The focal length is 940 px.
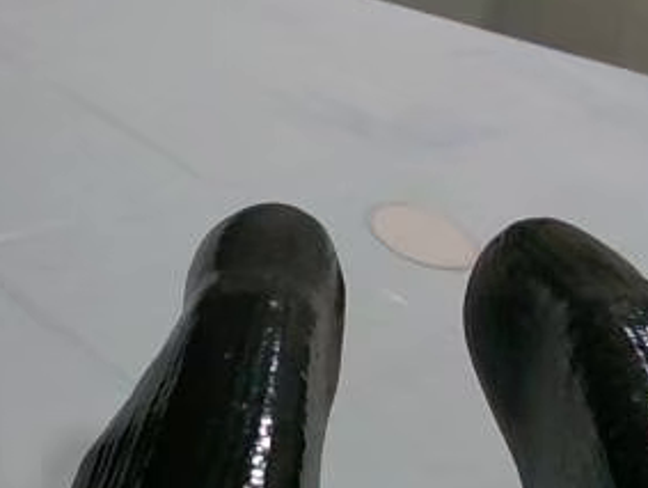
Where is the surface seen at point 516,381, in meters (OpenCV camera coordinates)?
(0.019, 0.013, 0.090)

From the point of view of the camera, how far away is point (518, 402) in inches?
3.56

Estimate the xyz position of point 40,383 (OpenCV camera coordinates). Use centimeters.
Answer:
(-7.5, 3.7, 24.6)

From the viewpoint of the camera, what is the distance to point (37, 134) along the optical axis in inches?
14.24

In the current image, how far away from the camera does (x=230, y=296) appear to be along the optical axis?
77 mm

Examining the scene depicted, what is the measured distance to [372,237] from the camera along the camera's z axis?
14.61 inches

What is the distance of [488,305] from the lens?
3.75 inches

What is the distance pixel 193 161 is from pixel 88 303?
4.57 inches

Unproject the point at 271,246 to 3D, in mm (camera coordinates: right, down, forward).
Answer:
(-5, 0, 89)

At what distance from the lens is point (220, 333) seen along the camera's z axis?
72 millimetres

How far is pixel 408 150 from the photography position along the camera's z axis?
464mm

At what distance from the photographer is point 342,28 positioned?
0.644 m

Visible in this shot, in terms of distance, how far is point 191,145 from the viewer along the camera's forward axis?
0.393 meters
